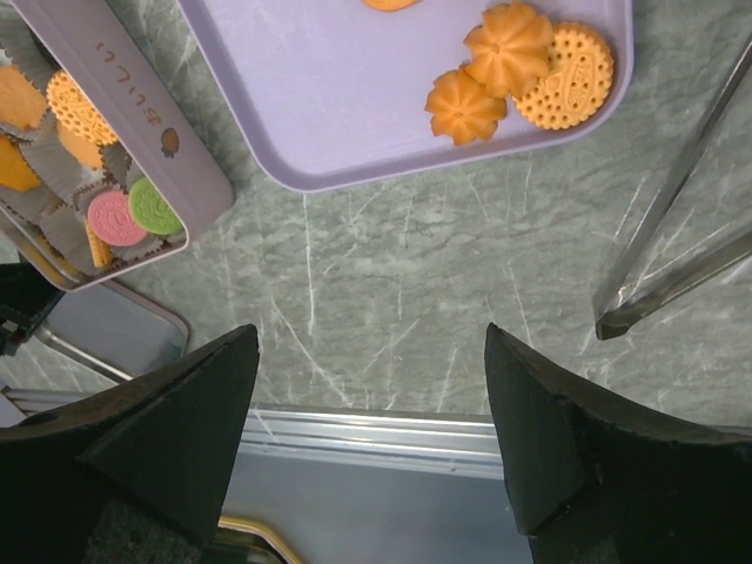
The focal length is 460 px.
1. For someone standing opposite the camera and facing it, is the round orange cookie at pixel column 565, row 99 to their left or right of the pink disc?
Left
2. From which side should air be blown at the pink disc to move it toward the photo's middle, left or right?
Left
3. Would the round orange cookie lead if the pink disc and the round orange cookie got reeled in toward the camera together?
Yes
4. If the image is split into two equal columns numbered 0 and 1 from the right, which holds the round orange cookie, column 0 or column 1?
Column 0
5. A robot must accept the correct claim about distance to the camera. Which does it accept: the pink disc is nearer or the round orange cookie is nearer?
The round orange cookie is nearer
